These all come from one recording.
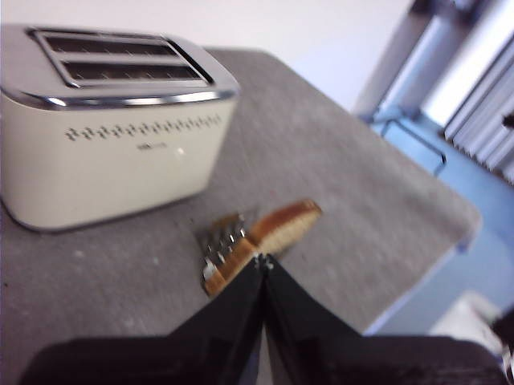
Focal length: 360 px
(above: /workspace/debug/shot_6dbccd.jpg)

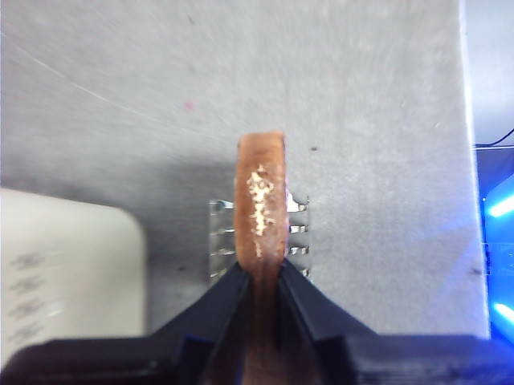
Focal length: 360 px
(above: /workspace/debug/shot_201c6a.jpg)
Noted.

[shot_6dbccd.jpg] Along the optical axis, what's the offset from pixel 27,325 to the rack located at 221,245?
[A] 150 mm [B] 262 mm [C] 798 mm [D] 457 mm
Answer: A
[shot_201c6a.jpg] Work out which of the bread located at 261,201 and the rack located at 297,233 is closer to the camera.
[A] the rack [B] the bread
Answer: B
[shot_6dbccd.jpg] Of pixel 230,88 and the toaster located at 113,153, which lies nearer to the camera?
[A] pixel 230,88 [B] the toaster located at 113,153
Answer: B
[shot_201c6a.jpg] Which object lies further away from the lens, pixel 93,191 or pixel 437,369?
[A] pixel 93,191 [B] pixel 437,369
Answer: A
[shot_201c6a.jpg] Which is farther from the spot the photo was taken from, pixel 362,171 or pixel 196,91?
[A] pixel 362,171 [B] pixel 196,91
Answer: B
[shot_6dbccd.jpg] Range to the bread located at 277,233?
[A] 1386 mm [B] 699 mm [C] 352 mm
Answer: C
